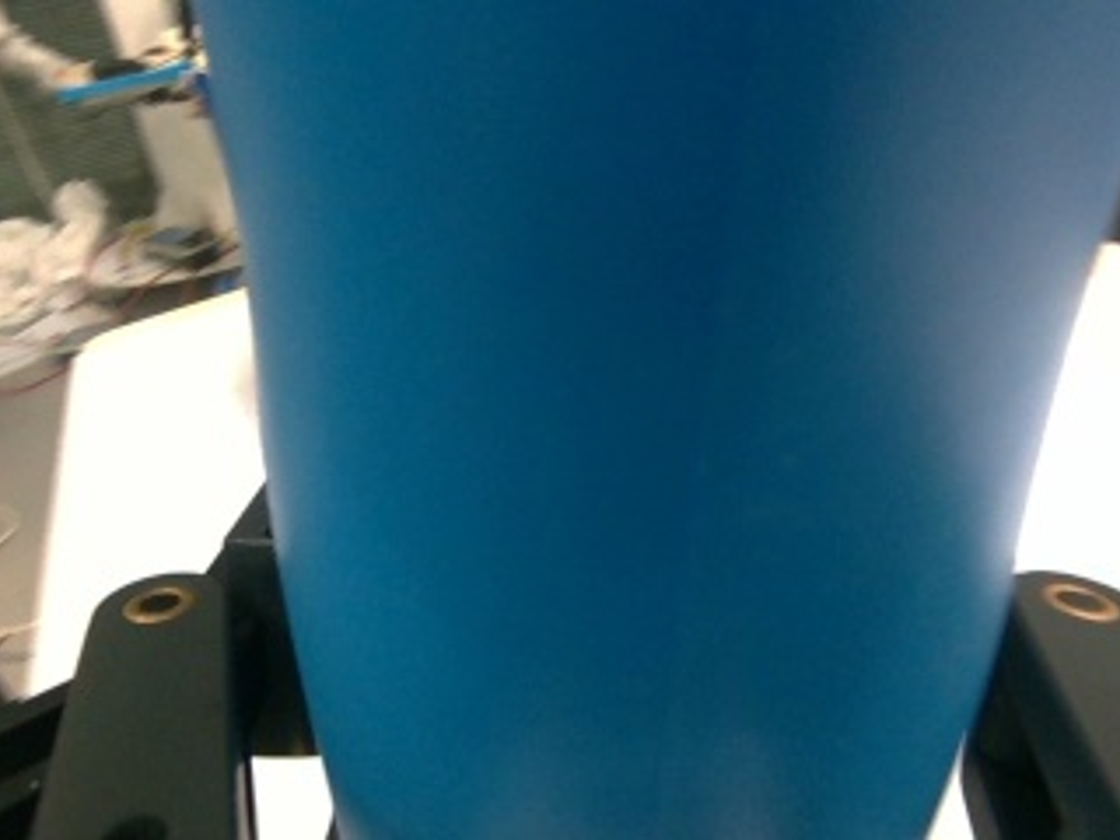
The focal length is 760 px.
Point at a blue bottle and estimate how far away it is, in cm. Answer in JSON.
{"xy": [670, 243], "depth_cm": 3.9}
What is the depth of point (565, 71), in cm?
3.6
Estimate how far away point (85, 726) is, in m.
0.058
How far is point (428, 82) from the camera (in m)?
0.038
